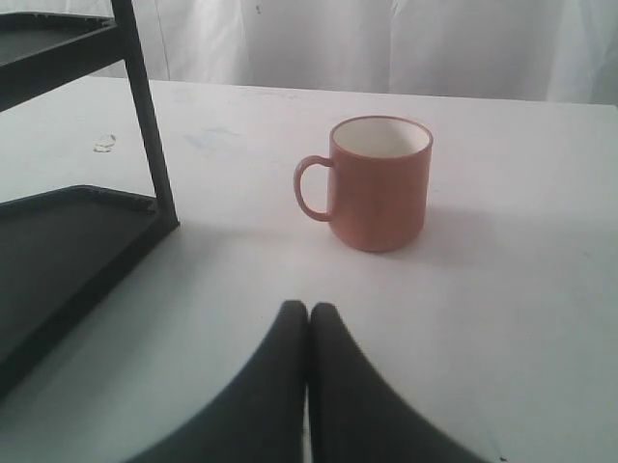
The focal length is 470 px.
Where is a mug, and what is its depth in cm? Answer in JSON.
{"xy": [368, 192], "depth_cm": 36.6}
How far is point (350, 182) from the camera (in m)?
0.37
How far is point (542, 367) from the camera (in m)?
0.30
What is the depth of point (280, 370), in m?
0.08
